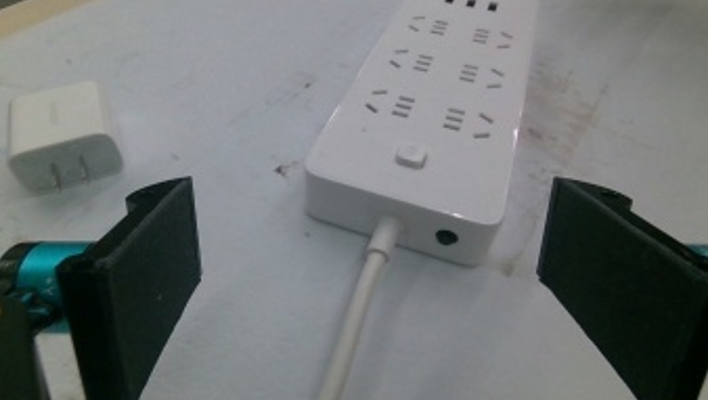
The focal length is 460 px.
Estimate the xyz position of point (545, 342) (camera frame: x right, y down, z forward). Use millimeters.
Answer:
(74, 55, 181)

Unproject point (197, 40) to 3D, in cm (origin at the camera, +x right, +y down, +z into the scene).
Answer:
(-11.1, -11.3, 31.6)

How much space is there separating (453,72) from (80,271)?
221mm

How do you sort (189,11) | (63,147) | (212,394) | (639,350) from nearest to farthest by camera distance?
(639,350)
(212,394)
(63,147)
(189,11)

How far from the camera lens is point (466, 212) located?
0.601ft

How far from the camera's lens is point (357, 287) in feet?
0.589

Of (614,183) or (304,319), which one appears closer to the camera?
(304,319)

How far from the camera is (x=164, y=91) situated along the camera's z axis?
276 millimetres

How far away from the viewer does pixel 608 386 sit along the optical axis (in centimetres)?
17.1

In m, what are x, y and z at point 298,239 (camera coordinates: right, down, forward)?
(-0.026, 0.018, 0.206)

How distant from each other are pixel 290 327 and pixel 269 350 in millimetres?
12

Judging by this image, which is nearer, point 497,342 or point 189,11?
point 497,342

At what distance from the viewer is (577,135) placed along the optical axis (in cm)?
26.6

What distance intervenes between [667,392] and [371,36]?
29.7 cm

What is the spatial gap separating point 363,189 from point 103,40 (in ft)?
0.806

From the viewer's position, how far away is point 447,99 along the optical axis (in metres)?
0.233

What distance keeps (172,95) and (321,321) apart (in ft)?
0.578

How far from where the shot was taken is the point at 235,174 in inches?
9.11

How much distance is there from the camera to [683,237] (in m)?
0.220

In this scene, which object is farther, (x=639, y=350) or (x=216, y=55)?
(x=216, y=55)

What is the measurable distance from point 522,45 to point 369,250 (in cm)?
16.9

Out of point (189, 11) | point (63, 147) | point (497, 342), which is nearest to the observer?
point (497, 342)

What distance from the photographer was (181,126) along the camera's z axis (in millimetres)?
254
